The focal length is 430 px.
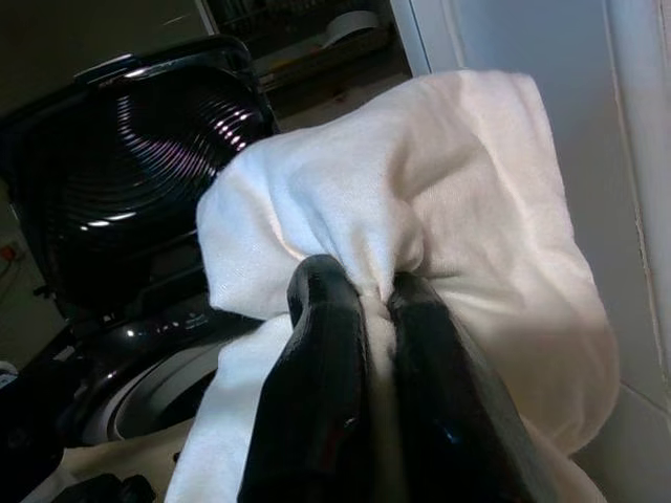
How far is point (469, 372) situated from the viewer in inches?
2.34

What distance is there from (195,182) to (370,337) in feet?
2.345

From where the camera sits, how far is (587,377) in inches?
4.07

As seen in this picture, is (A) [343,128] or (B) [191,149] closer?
(A) [343,128]

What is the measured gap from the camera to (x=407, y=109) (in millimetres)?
110

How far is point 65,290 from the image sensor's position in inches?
28.02

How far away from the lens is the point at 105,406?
0.675 m

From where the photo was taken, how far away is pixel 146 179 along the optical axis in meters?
0.709

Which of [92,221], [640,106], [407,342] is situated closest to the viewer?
[407,342]

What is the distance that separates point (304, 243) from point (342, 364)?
4.6cm

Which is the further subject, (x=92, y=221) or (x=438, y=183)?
(x=92, y=221)

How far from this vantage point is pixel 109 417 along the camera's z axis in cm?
66.8

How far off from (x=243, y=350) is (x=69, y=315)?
0.761 m

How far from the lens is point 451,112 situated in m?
0.119

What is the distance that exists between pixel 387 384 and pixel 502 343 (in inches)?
1.64

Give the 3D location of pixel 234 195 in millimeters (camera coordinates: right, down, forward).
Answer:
(-30, -15, 124)

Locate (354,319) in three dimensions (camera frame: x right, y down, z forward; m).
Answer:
(0.003, 0.012, 0.071)

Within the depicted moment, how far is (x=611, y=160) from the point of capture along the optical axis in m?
0.210

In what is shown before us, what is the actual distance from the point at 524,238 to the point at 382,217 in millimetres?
52

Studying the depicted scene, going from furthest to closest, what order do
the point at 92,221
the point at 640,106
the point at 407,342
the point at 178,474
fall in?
the point at 92,221 > the point at 640,106 > the point at 178,474 > the point at 407,342

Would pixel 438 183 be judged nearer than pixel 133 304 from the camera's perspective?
Yes

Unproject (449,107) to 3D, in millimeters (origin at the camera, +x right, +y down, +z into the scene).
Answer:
(32, -39, 119)
